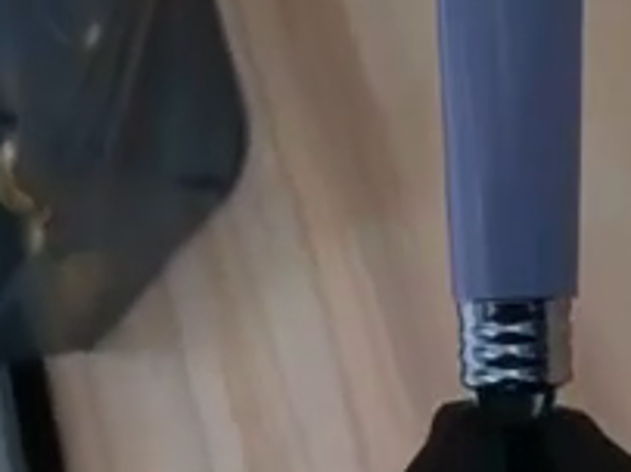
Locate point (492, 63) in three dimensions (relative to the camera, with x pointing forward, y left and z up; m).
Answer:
(0.101, -0.018, 0.017)

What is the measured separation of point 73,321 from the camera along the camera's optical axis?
0.428 m

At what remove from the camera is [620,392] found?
22.6 centimetres

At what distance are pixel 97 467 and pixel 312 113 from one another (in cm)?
21.4

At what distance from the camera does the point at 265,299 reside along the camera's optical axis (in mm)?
351

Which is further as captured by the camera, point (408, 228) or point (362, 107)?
point (362, 107)

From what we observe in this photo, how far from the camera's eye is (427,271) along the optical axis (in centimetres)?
28.4

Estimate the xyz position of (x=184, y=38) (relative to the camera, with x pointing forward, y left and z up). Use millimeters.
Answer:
(362, 44, 68)

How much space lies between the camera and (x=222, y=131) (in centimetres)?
35.7

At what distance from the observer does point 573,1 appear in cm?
10.2

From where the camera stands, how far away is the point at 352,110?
12.37 inches

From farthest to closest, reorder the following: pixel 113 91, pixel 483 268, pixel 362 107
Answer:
pixel 113 91, pixel 362 107, pixel 483 268

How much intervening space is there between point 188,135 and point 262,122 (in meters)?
0.026

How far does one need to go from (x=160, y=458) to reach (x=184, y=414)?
28 mm

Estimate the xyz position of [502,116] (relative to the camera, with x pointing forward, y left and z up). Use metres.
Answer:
(0.100, -0.019, 0.012)

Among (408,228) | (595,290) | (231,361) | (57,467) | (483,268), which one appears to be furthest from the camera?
(57,467)

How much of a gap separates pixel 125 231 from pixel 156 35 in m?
0.070

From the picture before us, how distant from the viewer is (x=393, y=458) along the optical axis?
0.959 feet

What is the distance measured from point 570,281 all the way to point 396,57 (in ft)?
0.675

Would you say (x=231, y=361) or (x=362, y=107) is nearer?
(x=362, y=107)

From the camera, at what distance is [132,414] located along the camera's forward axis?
0.431 metres

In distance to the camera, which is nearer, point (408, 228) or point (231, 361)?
point (408, 228)

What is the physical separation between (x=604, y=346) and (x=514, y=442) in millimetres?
145
